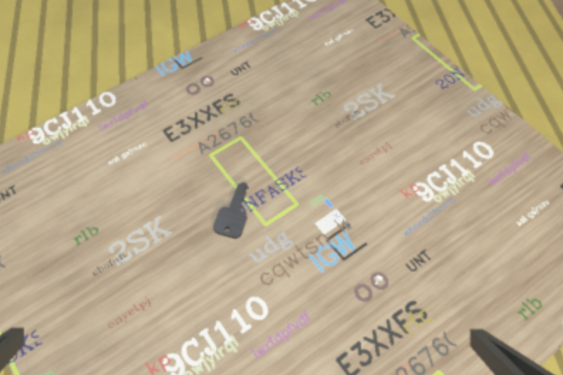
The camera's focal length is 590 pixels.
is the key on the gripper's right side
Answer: No
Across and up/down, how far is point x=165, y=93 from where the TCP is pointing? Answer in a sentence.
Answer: Depth aside, aligning with point x=165, y=93 needs a move of 0.067 m to the left and 0.058 m up.
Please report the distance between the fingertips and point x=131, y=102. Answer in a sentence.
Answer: The separation between the fingertips and point x=131, y=102 measures 0.358 m.
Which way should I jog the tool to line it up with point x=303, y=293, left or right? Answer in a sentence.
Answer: Horizontally, point x=303, y=293 is offset from the gripper to the right.
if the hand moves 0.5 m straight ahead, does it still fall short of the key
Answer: No
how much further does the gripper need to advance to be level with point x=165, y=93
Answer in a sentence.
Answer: Ignoring sideways offset, point x=165, y=93 is ahead of the fingertips along the approach axis by 0.348 m.
